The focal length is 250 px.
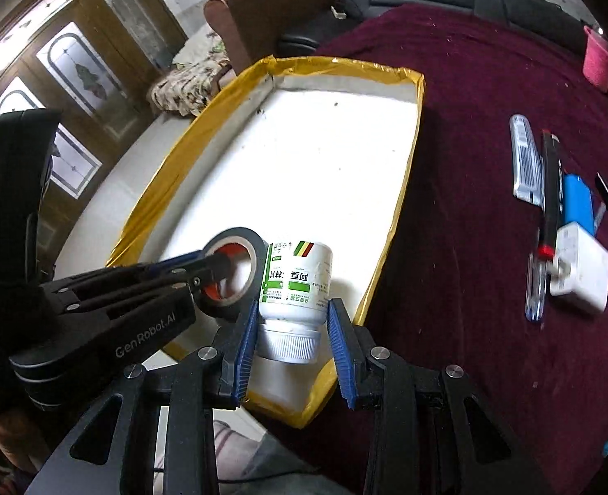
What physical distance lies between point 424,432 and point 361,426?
3.8 centimetres

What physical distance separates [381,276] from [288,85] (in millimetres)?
229

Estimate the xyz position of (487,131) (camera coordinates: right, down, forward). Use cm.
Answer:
(17.8, -10.9, 17.6)

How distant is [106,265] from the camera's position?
0.508 ft

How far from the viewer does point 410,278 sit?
14.5cm

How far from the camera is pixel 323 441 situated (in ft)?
0.379

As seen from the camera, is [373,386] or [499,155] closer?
[373,386]

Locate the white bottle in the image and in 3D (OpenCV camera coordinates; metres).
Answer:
[297, 284], at (-0.003, 0.016, 0.108)

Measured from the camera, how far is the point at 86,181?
1.932 meters

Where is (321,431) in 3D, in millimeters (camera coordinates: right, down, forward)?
(12, 106, 119)

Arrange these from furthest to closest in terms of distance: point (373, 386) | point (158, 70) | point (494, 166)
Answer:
1. point (158, 70)
2. point (494, 166)
3. point (373, 386)

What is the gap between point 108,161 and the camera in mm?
2066

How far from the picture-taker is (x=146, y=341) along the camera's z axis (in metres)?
0.079

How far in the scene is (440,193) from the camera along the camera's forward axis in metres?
0.165

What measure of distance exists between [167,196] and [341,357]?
19.1cm

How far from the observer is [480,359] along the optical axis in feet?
0.368

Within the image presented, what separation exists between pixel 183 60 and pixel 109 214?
159.7cm

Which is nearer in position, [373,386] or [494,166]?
[373,386]
